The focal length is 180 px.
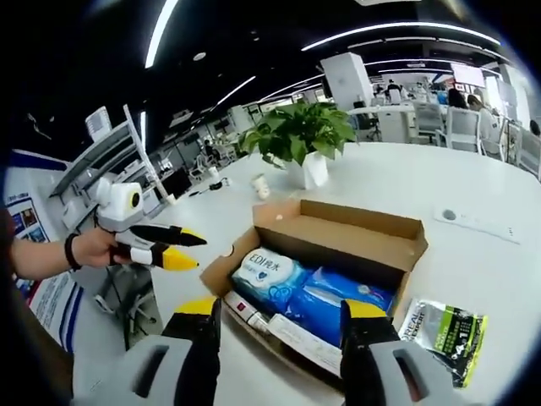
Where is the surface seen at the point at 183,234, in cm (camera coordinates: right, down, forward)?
(-15.8, 2.8, 26.3)

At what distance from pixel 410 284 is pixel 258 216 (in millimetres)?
319

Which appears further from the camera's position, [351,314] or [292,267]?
[292,267]

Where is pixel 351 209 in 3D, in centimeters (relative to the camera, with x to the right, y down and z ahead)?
(15.2, -1.8, 36.0)

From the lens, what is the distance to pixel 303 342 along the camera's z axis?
165 mm

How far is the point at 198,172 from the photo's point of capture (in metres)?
4.676

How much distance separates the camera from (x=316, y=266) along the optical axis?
0.275 meters

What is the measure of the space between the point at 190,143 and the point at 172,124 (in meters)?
1.085

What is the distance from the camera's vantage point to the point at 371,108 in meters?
2.607

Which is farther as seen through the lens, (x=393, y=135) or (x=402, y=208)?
(x=393, y=135)

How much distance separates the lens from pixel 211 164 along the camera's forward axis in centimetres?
497.4

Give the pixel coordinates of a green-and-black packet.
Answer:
(444, 334)

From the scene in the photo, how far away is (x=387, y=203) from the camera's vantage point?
40.1cm

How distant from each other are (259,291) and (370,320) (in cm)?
21.8

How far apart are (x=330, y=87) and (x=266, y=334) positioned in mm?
5726

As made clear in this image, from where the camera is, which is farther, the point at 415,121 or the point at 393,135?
the point at 393,135

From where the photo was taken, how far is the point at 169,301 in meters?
0.367

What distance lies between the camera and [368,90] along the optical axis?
3704mm
